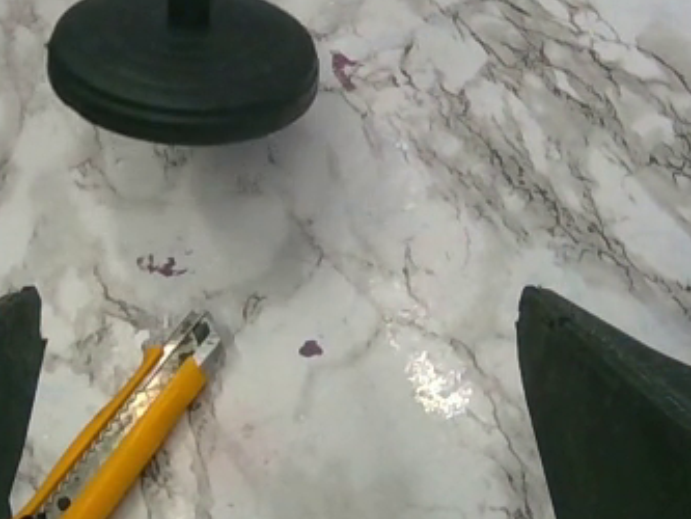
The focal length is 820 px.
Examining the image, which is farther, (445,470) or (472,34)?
(472,34)

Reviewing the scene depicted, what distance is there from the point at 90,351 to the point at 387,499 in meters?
0.145

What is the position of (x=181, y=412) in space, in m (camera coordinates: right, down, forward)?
(-0.067, 0.062, 0.335)

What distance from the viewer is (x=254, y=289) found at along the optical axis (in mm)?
362

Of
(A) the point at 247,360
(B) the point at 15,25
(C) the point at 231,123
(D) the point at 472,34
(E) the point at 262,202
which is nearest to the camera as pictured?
(C) the point at 231,123

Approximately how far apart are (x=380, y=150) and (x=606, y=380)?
286 mm

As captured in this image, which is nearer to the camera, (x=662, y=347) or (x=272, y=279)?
(x=662, y=347)

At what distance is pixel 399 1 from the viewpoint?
1.382 ft

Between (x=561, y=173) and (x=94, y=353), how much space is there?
22.3 cm

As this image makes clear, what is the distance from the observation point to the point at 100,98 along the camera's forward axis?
0.979 feet

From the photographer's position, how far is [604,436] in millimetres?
108

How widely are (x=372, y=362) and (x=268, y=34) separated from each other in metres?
0.143

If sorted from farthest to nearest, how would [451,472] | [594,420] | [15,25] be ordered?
[15,25], [451,472], [594,420]

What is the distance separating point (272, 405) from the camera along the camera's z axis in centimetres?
33.9

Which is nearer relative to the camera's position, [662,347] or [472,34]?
[662,347]

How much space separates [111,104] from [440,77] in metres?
0.171

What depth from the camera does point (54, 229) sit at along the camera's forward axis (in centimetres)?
39.1

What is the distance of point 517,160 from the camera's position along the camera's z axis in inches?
14.63

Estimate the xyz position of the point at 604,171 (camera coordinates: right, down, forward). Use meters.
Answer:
(0.115, -0.039, 0.364)

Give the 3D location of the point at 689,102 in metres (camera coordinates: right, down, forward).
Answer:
(0.156, -0.072, 0.372)

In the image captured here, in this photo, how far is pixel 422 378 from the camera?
1.100 feet

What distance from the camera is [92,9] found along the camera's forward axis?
0.333m
